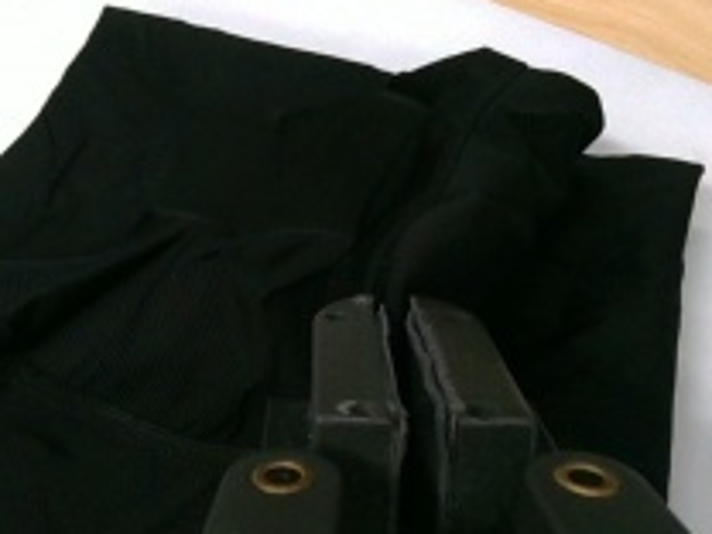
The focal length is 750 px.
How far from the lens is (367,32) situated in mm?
217

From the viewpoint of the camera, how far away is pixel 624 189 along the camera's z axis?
0.160m

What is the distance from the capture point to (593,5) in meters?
0.238

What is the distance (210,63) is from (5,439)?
11.3cm

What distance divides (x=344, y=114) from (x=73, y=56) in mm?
98

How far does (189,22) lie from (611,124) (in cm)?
12.8

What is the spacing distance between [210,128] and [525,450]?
143mm

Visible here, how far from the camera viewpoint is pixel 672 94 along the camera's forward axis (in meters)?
0.190

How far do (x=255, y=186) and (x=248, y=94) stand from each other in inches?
1.18

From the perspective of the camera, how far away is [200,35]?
0.677ft

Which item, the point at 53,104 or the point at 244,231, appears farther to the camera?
the point at 53,104

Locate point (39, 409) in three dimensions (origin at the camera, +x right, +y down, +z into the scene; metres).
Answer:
(-0.068, 0.030, 0.154)

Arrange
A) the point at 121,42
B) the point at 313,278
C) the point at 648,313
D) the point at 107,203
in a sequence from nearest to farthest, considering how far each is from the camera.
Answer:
the point at 648,313, the point at 313,278, the point at 107,203, the point at 121,42

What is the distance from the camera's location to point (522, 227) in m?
0.142

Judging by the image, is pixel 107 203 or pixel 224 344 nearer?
pixel 224 344

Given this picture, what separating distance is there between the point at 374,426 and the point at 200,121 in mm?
139

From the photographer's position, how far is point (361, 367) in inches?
3.50

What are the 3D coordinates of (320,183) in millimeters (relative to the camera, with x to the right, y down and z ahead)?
(-9, -20, 183)

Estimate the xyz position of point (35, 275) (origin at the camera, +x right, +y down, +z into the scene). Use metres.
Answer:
(-0.074, 0.002, 0.168)

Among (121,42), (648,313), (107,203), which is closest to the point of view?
(648,313)

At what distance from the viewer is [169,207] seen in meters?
0.184

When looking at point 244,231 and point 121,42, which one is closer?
point 244,231

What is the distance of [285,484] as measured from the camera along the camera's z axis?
0.229 ft
